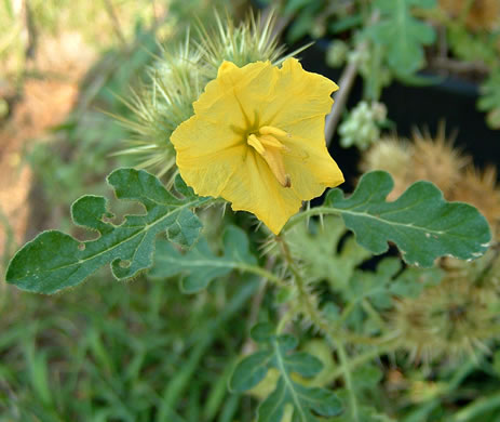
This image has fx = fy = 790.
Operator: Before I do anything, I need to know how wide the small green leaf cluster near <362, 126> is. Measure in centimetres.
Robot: Maybe 1.1 centimetres.
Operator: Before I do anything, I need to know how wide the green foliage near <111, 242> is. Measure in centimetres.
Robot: Maybe 1.5 centimetres.
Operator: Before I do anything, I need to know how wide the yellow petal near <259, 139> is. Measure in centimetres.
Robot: Maybe 2.6 centimetres.
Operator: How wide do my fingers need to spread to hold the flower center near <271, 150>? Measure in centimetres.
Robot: Something like 0.6 centimetres.
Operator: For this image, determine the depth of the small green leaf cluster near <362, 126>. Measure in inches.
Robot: Close to 8.6 inches.
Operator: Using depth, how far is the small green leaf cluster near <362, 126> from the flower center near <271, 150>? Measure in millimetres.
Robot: Estimated: 91 millimetres.
